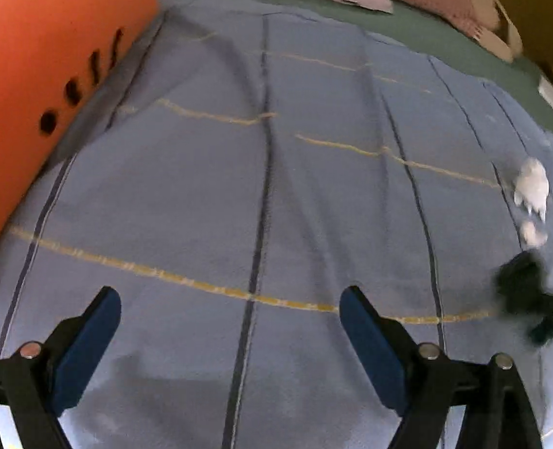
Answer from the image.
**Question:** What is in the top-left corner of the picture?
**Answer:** It is a bright orange object with a row of dark holes or slots along its edge.

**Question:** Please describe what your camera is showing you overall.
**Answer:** I'm looking at a grey-blue cloth with dark and yellow lines crossing it, spread out with some wrinkles. An orange object with dark openings fills the top-left corner, and a few small white items and a blurry dark shape are near the right edge. My two dark gripper fingers reach in from the bottom, with nothing held between them.

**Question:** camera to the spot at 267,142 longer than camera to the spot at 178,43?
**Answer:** No.

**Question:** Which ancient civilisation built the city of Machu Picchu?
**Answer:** The Inca

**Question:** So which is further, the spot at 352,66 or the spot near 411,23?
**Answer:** The spot near 411,23.

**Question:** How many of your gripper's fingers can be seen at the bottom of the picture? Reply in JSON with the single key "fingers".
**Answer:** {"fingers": 2}

